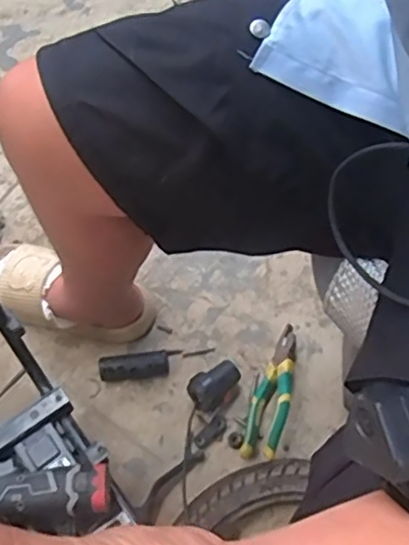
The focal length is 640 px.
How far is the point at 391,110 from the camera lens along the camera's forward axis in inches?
17.40

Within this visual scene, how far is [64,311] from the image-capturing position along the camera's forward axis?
35.45 inches

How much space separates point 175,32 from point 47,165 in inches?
5.94

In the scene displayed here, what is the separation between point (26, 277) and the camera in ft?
3.018

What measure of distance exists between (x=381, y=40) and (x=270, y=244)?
189 millimetres

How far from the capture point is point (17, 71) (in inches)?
19.94

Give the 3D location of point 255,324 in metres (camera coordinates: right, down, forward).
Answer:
(0.074, 0.076, 0.954)

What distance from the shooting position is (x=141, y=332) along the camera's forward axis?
955mm

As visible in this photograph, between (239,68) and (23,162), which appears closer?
(239,68)

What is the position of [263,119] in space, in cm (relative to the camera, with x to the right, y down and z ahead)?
(4.3, -11.2, 46.3)

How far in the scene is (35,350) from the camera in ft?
3.126

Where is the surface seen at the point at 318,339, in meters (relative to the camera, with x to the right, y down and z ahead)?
(0.164, 0.096, 0.937)

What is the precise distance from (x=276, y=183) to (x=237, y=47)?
0.107 m

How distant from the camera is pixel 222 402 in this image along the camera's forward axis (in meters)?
0.903

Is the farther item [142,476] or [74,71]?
[142,476]

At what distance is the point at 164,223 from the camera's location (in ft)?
1.792

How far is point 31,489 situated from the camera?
73.7cm

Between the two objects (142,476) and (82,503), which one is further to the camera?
(142,476)

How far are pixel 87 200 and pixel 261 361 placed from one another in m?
0.472

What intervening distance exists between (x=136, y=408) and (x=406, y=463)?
2.291 ft

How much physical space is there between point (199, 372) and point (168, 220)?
0.434 metres

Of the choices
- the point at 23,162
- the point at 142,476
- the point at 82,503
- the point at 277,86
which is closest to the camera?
the point at 277,86

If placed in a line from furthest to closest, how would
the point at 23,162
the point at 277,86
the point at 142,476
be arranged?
the point at 142,476 > the point at 23,162 > the point at 277,86
